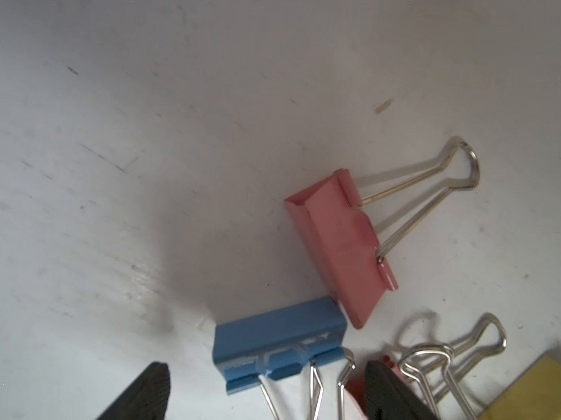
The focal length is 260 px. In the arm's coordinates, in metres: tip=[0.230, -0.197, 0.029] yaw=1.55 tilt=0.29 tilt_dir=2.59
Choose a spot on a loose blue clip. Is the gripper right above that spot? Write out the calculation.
Loose blue clip: at (278, 342)
Spot straight below the gripper: (265, 358)
Offset right in the image: about 0.005 m
Offset up in the image: about 0.005 m
Image right, in the arm's axes = (cos(yaw), sin(yaw)) = (cos(1.55), sin(1.55)) = (0.021, 1.000)
Image up, in the arm's axes = (-sin(yaw), cos(yaw)) = (-1.000, 0.021)
Move = offset right * image right + offset up * image up = 0.005 * (0.021, 1.000) + 0.005 * (-1.000, 0.021) = (-0.005, 0.005) m
Target = tip + move = (0.230, -0.197) + (-0.005, 0.005) = (0.225, -0.192) m
Distance to move = sqrt((-0.005)^2 + 0.005^2) = 0.007 m
Lined up (within 0.02 m)? 0.007 < 0.02, so yes
